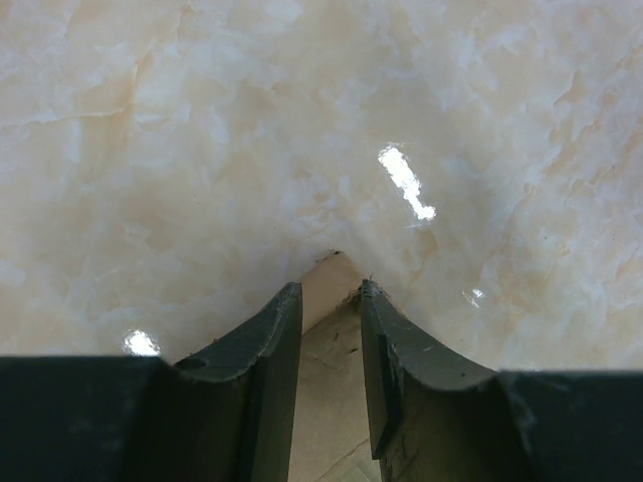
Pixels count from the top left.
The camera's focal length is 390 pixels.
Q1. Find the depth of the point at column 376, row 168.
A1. approximately 24.8 cm

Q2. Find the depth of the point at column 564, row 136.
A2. approximately 26.0 cm

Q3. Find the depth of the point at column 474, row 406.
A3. approximately 3.8 cm

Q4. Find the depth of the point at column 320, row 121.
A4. approximately 24.1 cm

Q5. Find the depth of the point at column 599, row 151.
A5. approximately 26.4 cm

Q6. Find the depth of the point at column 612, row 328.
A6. approximately 28.0 cm

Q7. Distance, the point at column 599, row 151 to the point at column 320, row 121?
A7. approximately 19.1 cm

